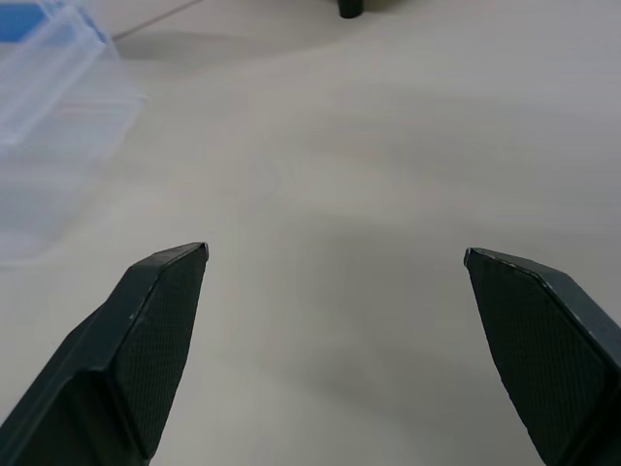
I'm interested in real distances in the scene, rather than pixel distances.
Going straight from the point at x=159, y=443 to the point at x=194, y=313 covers 29 millimeters.
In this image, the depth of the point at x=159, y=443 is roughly 70 millimeters.
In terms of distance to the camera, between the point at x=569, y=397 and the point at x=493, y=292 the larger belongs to the point at x=493, y=292.
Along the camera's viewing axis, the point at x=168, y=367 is 73 millimeters out.
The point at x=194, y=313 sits 90 millimeters from the camera.
